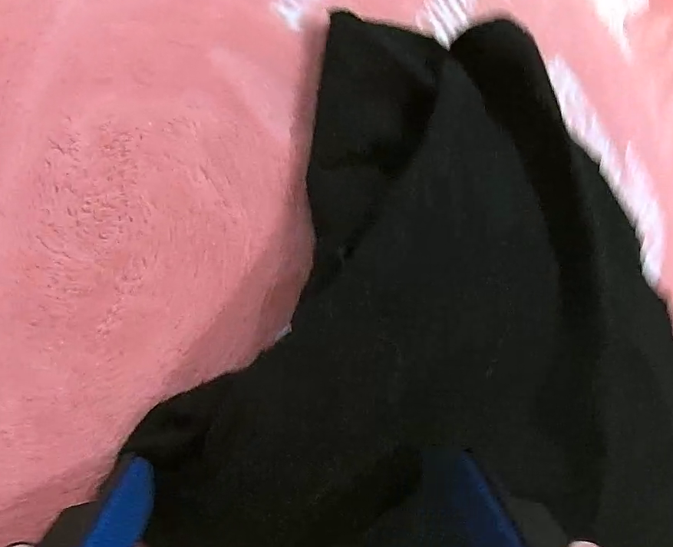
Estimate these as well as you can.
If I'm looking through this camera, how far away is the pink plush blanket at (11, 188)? Maybe 0.104 m.
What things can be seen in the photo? A dark piece of fabric, a fuzzy pink surface, and parts of a gripper with blue on them are in view.
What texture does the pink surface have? It looks soft and fuzzy, like plush, with some whitish patches.
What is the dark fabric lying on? It is lying on a soft pink surface.
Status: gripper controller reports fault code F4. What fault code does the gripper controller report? The gripper controller reports fault code F4.
